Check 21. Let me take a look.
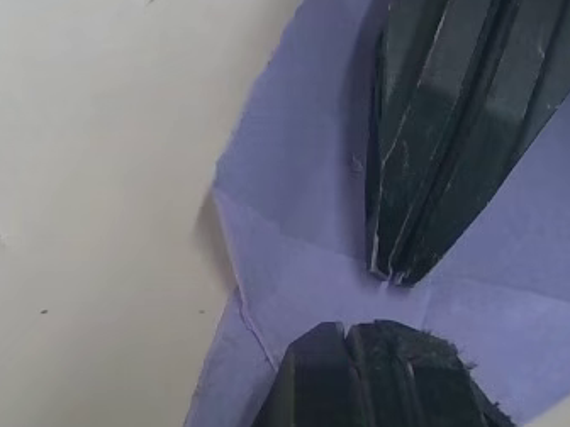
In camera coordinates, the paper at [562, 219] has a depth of 12 centimetres.
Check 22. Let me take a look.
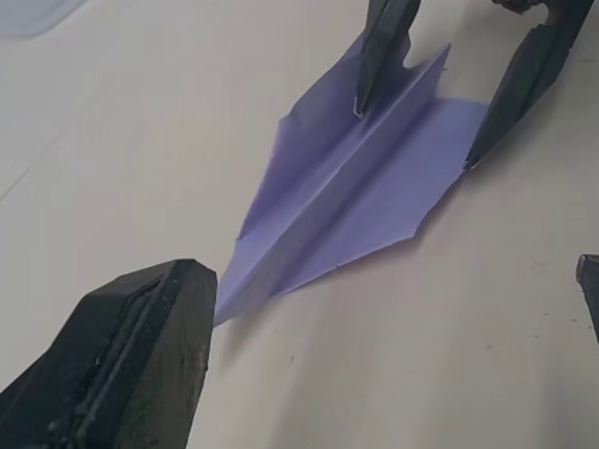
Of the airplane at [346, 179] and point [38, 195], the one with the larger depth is point [38, 195].
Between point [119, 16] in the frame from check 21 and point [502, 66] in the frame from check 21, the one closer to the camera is point [502, 66] in the frame from check 21.
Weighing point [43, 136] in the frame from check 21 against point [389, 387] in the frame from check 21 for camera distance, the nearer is point [389, 387] in the frame from check 21.
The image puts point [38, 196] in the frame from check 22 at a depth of 31 centimetres.
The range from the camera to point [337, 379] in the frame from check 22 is 17 centimetres.
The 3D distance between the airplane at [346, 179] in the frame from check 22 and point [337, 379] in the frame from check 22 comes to 8 centimetres.
